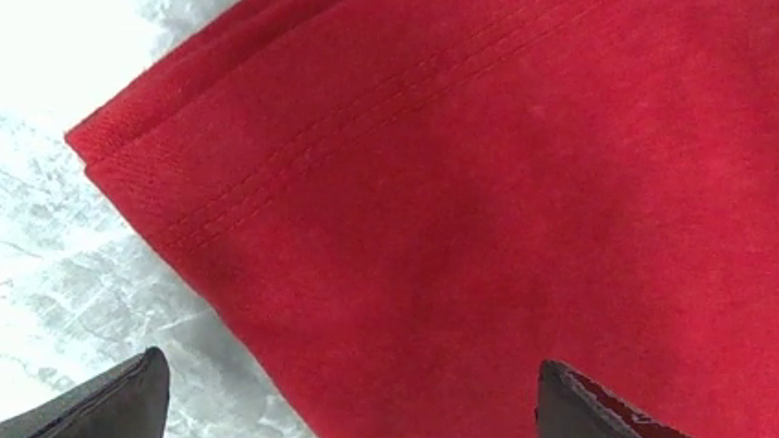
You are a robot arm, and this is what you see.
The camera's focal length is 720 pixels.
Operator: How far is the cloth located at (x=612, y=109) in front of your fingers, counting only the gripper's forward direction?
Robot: about 4.3 cm
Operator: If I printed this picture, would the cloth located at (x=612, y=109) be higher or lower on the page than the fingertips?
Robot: higher
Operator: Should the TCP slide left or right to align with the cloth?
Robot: right
